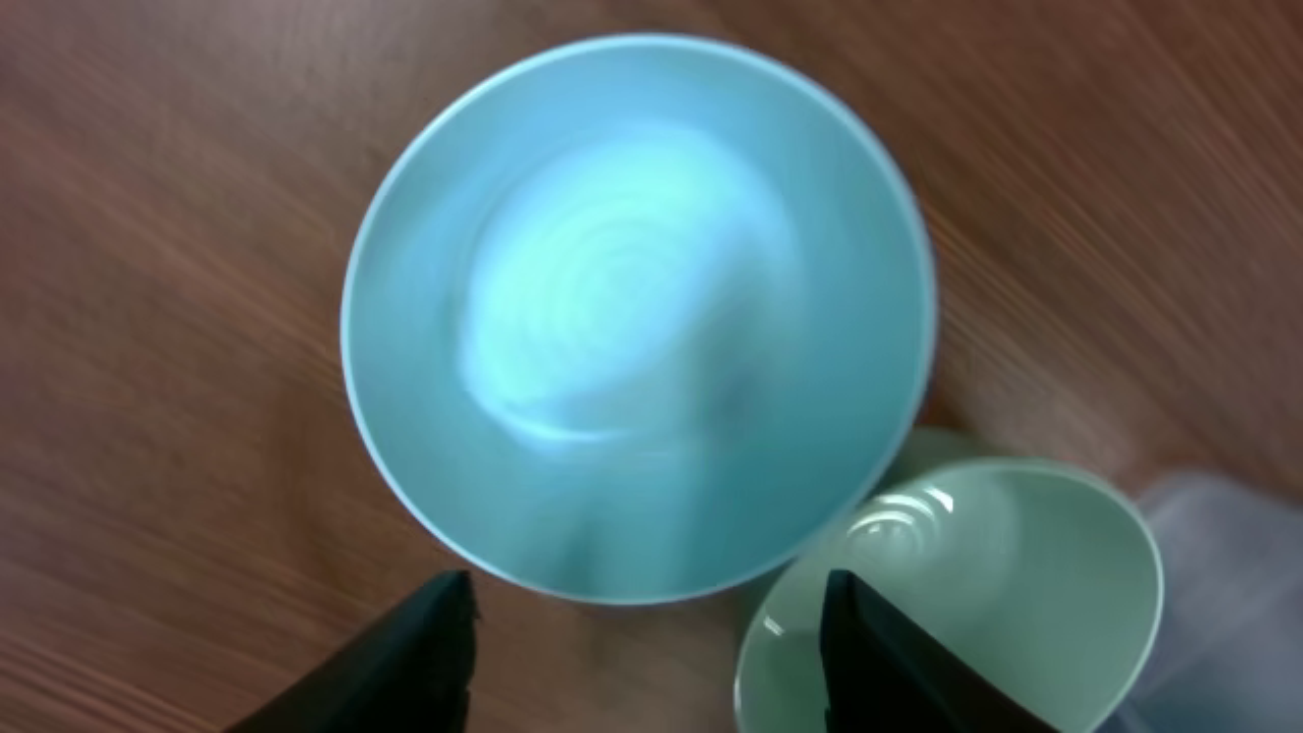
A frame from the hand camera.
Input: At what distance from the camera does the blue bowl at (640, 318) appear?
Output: ~17.8 centimetres
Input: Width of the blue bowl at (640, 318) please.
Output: ~11.9 centimetres
